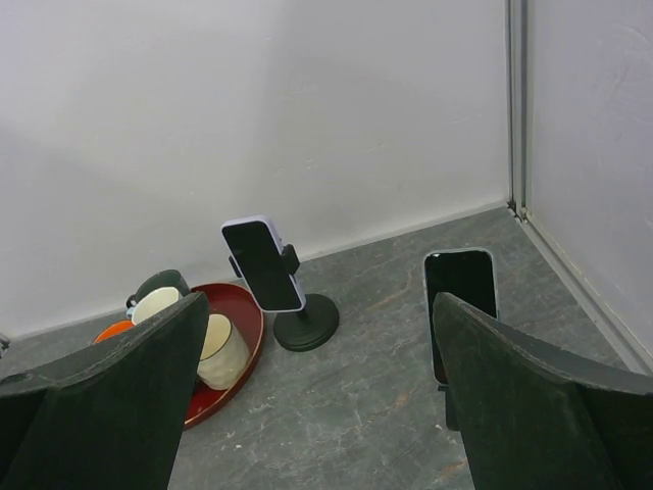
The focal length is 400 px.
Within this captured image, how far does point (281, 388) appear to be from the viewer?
589 millimetres

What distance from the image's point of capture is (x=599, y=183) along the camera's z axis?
503 mm

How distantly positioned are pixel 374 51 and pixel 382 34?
0.03 metres

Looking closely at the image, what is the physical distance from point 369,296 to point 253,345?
0.692 ft

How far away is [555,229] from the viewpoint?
2.140ft

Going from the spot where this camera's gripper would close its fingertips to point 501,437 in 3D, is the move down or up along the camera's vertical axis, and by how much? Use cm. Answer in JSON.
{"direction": "down", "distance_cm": 2.4}

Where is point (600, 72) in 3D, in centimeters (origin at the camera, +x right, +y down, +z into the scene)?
(31.3, -19.6, 44.8)

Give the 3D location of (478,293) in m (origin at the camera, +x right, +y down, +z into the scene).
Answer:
(0.161, 0.050, 0.418)

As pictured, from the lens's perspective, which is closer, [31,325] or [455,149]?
[455,149]

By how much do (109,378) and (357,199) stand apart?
2.292 ft

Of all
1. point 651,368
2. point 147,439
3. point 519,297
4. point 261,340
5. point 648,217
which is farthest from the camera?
point 261,340

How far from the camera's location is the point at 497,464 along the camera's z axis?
0.10 metres

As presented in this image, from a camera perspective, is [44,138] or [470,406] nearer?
[470,406]

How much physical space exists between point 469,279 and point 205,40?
0.50 metres

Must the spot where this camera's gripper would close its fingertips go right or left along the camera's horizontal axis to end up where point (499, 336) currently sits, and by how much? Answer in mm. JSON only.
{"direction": "right", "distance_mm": 45}

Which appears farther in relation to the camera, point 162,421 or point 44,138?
point 44,138

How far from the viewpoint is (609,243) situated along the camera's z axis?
1.680 feet

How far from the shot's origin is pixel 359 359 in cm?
58.5

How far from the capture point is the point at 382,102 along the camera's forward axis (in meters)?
0.66

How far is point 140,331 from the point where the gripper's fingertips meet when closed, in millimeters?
65

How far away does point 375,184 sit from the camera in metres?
0.74

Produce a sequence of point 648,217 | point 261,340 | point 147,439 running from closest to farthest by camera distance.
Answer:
point 147,439 < point 648,217 < point 261,340

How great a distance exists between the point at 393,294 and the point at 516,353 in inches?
22.92

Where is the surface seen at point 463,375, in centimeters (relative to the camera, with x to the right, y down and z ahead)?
(4.1, 3.8, 11.7)

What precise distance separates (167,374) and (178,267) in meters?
0.78

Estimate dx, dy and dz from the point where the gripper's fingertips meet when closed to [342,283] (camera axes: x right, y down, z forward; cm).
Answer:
(3.4, 4.6, 56.9)

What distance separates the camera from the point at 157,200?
74.3cm
